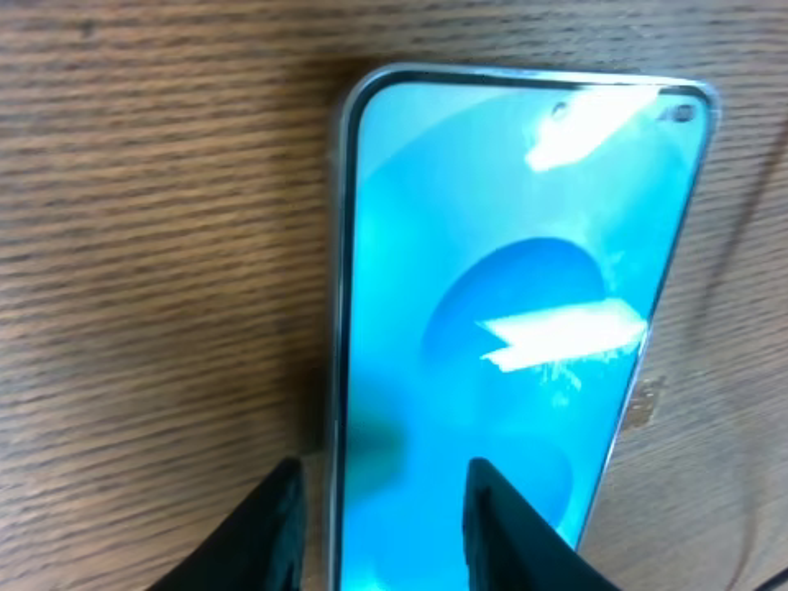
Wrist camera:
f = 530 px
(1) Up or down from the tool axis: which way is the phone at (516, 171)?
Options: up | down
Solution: up
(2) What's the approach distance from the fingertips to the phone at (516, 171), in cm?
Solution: 1.3 cm.
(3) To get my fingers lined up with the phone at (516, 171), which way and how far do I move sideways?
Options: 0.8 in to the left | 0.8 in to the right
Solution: 0.8 in to the right
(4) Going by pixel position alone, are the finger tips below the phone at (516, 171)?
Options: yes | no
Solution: yes
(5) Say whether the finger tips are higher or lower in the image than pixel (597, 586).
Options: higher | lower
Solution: higher
